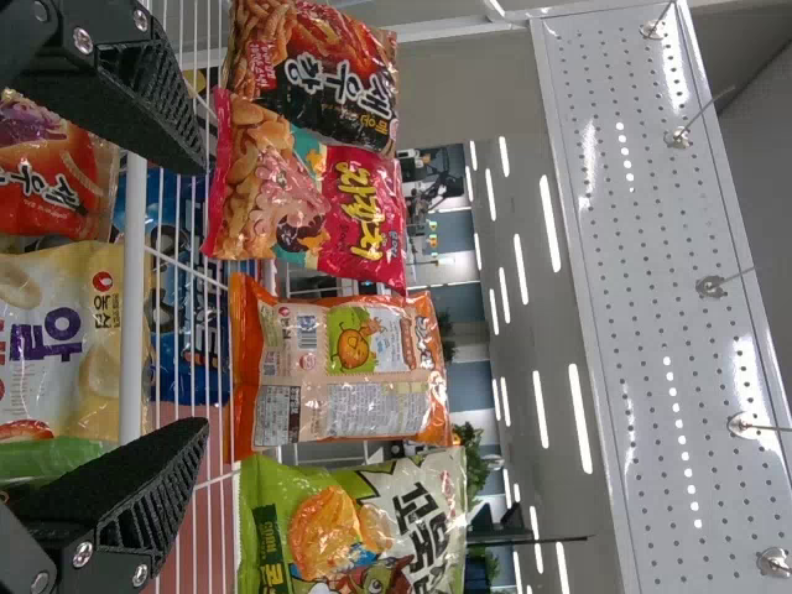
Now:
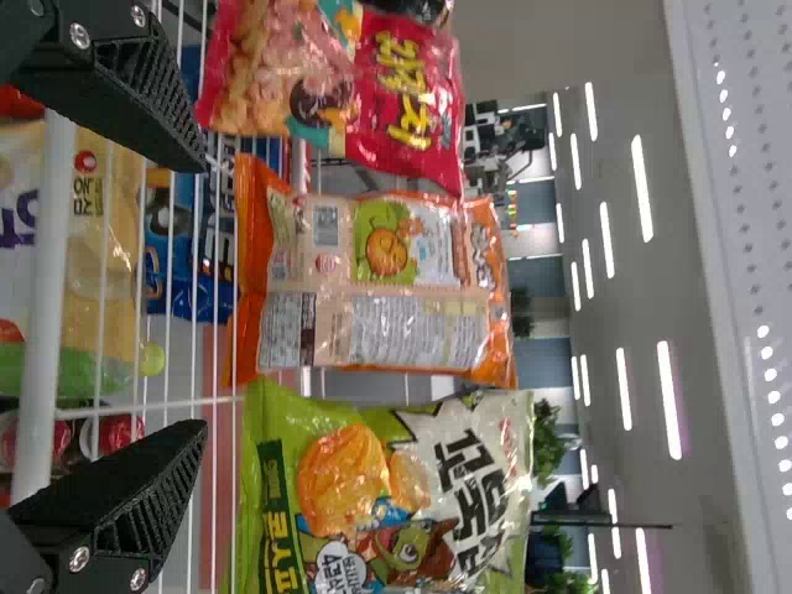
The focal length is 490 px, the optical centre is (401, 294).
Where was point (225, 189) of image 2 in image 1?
[211, 290]
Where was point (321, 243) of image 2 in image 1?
[303, 345]
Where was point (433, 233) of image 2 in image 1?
[387, 329]
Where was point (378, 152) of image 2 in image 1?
[342, 265]
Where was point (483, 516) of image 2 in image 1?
[431, 551]
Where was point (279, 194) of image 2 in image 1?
[268, 306]
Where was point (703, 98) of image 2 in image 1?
[581, 224]
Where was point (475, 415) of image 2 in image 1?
[422, 470]
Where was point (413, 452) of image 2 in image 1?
[377, 505]
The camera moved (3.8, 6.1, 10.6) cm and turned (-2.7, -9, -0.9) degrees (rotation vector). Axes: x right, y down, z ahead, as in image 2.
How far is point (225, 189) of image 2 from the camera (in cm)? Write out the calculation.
In image 1: (211, 290)
Lens distortion: small
Without the rotation = (211, 290) rotated by (2.7, 9, 0.9) degrees = (295, 265)
Shift in y = 265 - 189 = 76 px
Pixels from centre = 265 - 294 = -29 px
Depth = (focal length * move down - pixels from centre * move ahead) / shift = (490 * 6.1 - (-29) * 10.6) / 76 = (2989 - (-307.4)) / 76 = 3296.4 / 76 = 43.4 cm
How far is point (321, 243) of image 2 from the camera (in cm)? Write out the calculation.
In image 1: (303, 345)
Lens distortion: small
Without the rotation = (303, 345) rotated by (2.7, 9, 0.9) degrees = (381, 320)
Shift in y = 320 - 243 = 77 px
Pixels from centre = 320 - 294 = 26 px
Depth = (focal length * move down - pixels from centre * move ahead) / shift = (490 * 6.1 - 26 * 10.6) / 77 = (2989 - 275.6) / 77 = 2713.4 / 77 = 35.2 cm
